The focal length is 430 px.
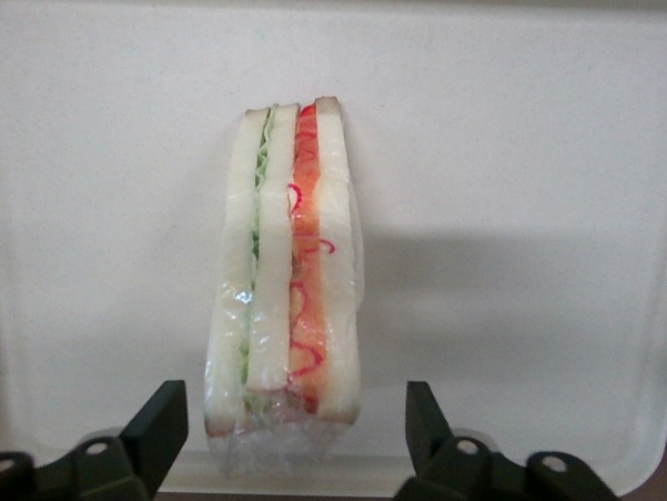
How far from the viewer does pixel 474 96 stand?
21.0cm

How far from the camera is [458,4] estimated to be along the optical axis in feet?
0.661

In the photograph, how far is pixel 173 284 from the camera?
229 millimetres

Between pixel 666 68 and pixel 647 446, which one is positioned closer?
pixel 666 68

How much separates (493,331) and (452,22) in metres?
0.158

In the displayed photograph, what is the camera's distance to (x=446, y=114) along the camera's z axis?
21.2 cm

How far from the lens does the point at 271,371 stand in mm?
127

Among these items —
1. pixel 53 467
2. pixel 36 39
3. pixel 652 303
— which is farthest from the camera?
pixel 652 303

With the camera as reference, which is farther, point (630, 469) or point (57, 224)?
point (630, 469)

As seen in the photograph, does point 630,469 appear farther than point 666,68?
Yes

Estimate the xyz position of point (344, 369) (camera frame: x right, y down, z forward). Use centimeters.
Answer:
(0.3, 3.6, 13.2)

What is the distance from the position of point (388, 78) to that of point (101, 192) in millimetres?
156

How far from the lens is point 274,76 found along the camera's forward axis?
0.683ft

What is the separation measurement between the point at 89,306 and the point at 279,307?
0.149 m

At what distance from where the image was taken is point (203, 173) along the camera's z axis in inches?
8.56

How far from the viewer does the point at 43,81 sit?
0.209 metres

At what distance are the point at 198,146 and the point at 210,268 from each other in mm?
63

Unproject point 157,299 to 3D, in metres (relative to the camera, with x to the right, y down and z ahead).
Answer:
(-0.095, 0.026, 0.231)

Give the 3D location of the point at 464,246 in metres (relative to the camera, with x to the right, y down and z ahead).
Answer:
(0.068, -0.002, 0.225)

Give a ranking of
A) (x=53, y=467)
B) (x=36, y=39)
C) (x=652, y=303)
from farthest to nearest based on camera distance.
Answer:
(x=652, y=303), (x=36, y=39), (x=53, y=467)

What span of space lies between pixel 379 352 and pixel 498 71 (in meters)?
0.155

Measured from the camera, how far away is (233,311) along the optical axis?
0.138 meters

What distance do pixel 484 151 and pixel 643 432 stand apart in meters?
0.188
